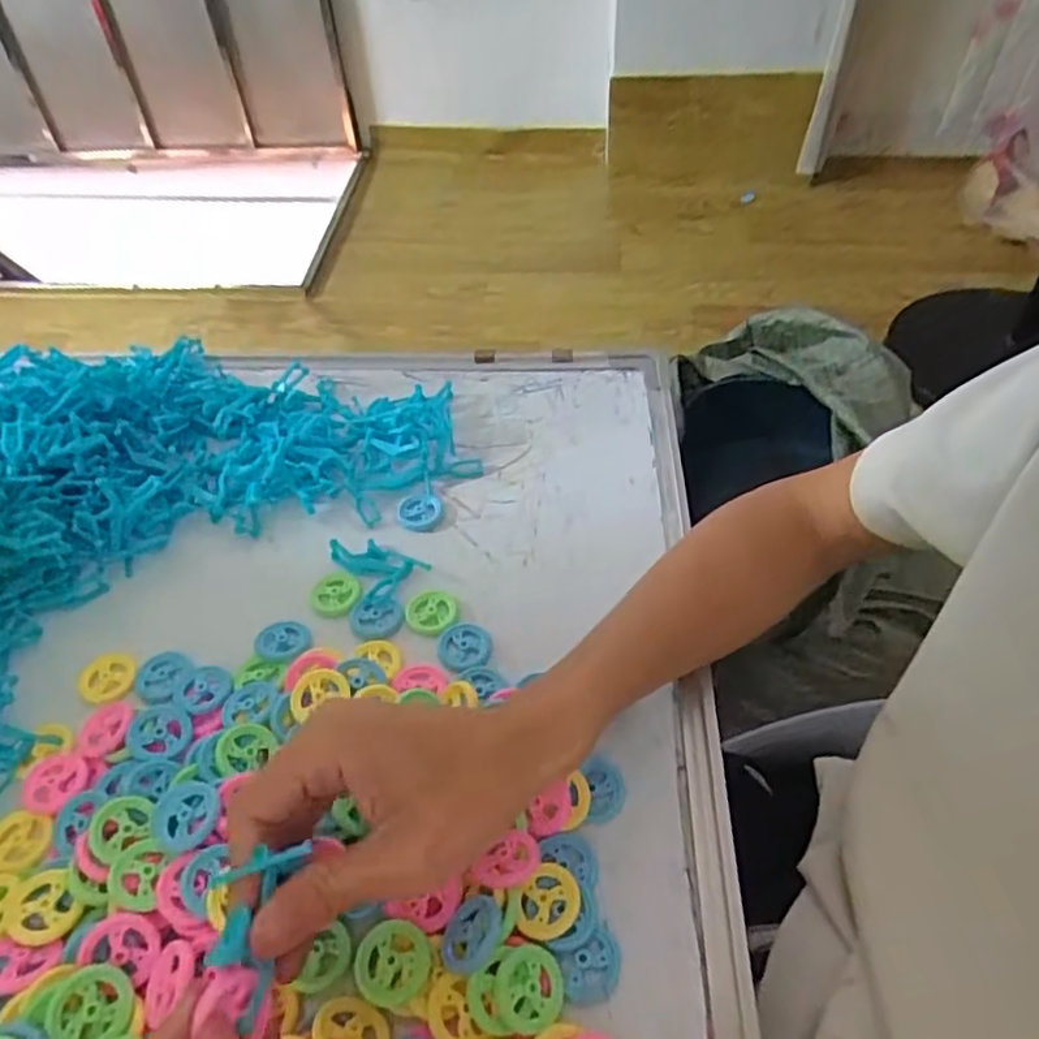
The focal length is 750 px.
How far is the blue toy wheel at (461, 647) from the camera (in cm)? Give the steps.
Opposite edges: (437, 647), (492, 647)
Real size ≈ 3.1 cm
Apparent size = 492 − 437 = 55 px
Distance = focal length × real size ÷ apparent size = 750 × 3.1 ÷ 55 = 42.3 cm
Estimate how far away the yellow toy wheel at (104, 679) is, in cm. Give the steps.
Opposite edges: (78, 680), (134, 680)
Real size ≈ 3.1 cm
Apparent size = 134 − 78 = 56 px
Distance = focal length × real size ÷ apparent size = 750 × 3.1 ÷ 56 = 41.5 cm
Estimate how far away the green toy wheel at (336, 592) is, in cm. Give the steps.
Opposite edges: (310, 594), (361, 594)
Real size ≈ 3.0 cm
Apparent size = 361 − 310 = 51 px
Distance = focal length × real size ÷ apparent size = 750 × 3.0 ÷ 51 = 44.1 cm
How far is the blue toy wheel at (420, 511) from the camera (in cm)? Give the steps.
Opposite edges: (397, 511), (444, 511)
Real size ≈ 3.0 cm
Apparent size = 444 − 397 = 47 px
Distance = focal length × real size ÷ apparent size = 750 × 3.0 ÷ 47 = 47.9 cm
